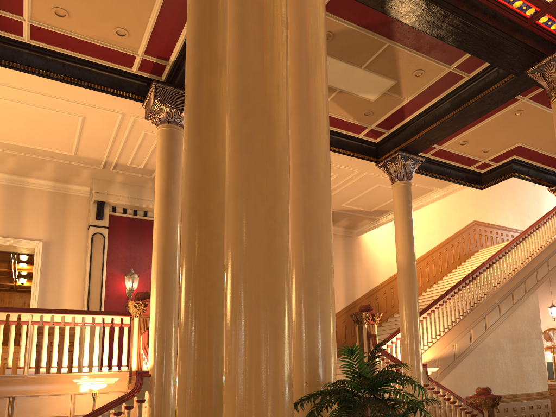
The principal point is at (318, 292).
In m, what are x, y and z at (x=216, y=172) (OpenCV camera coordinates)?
(-0.67, -0.81, 3.17)

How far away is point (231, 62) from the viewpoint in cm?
257

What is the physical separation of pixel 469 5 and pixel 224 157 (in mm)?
4028

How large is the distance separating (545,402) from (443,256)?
618 centimetres

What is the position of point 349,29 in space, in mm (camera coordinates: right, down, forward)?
(383, -3308, 5925)

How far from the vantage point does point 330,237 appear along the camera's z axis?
3.62 m

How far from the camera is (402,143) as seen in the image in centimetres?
844

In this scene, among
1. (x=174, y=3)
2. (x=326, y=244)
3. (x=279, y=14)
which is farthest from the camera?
(x=174, y=3)

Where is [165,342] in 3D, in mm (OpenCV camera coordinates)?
(-1877, 626, 5941)

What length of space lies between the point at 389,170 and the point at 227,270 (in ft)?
23.0

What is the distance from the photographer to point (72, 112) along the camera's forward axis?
7.69 m

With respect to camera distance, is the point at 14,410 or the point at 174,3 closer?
the point at 174,3

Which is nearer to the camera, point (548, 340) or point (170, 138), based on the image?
point (170, 138)

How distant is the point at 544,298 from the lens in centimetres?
1764

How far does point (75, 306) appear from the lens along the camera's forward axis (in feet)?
33.3

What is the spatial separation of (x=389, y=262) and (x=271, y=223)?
511 inches

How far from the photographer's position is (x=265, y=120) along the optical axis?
246cm

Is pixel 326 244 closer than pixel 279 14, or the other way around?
pixel 279 14

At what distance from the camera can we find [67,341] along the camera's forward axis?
659 centimetres

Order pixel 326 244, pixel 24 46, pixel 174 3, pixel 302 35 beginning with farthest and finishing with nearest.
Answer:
pixel 24 46 → pixel 174 3 → pixel 302 35 → pixel 326 244

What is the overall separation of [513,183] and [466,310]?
999cm

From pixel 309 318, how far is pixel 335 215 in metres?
10.0

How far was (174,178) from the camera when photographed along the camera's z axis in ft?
20.9
